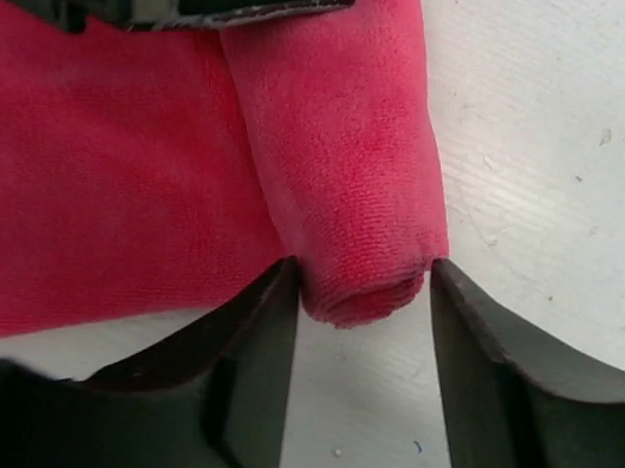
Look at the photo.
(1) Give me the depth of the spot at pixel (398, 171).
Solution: 6.1 in
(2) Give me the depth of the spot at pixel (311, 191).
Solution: 6.0 in
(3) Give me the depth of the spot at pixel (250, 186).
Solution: 7.1 in
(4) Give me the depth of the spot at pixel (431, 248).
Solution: 6.2 in
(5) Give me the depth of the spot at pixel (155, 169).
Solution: 7.1 in
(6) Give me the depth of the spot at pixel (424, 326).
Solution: 8.1 in
